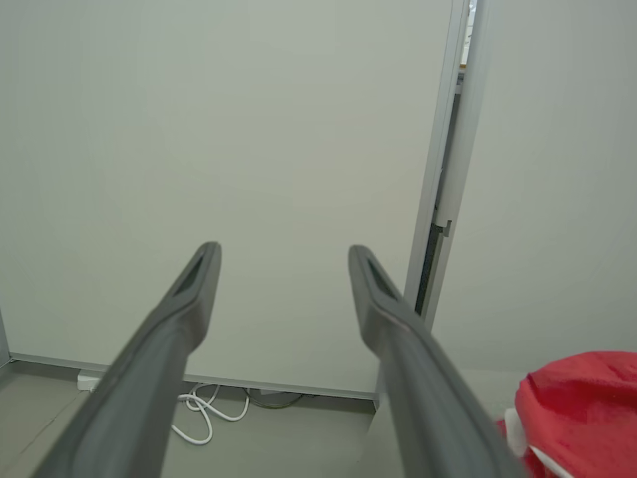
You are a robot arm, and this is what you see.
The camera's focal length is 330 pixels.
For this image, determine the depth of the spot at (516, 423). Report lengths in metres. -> Around 0.317 metres.
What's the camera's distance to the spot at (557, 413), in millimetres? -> Around 277 millimetres.
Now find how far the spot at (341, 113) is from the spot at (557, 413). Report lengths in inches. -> Around 20.3 inches.
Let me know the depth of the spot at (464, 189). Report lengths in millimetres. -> Around 641 millimetres.
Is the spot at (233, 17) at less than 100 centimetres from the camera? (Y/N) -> Y.
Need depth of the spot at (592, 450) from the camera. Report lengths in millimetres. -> Around 226 millimetres.
